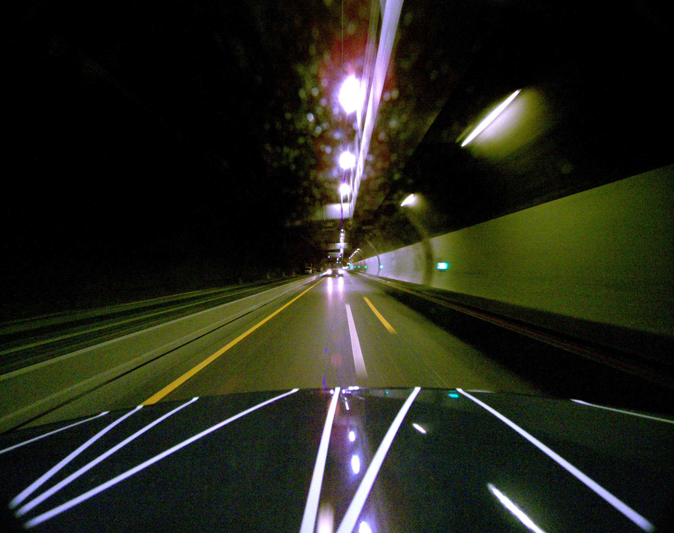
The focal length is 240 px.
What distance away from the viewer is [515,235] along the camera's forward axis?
781 centimetres

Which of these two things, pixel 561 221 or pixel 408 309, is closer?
pixel 561 221

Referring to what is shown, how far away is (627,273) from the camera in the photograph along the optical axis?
15.8ft

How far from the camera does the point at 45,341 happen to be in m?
6.17

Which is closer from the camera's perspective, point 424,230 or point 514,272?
point 514,272

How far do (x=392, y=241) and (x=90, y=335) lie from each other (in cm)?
2144

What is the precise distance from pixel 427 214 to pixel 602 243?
27.2ft

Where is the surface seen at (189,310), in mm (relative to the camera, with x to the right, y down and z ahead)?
(-6453, 1775, 10275)

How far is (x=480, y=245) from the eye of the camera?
9.79 m

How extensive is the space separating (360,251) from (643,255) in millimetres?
49873

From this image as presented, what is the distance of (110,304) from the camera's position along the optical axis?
11075 mm

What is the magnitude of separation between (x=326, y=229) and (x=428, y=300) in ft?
48.7

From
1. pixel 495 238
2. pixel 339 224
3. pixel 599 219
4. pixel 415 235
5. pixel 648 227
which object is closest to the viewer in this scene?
pixel 648 227

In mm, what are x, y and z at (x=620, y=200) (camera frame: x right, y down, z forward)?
(5726, -1386, 4803)

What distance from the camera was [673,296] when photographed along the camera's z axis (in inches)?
162

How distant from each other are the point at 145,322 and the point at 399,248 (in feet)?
63.6

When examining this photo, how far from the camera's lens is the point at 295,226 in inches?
785

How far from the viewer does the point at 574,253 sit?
19.4 feet

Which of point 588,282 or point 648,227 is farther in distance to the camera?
point 588,282

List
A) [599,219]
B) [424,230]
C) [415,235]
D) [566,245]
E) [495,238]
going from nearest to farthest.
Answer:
1. [599,219]
2. [566,245]
3. [495,238]
4. [424,230]
5. [415,235]

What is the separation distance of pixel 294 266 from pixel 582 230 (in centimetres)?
5288

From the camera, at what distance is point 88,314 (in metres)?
9.69

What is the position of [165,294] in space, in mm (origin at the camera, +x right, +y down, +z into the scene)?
(-10642, 1561, 14598)
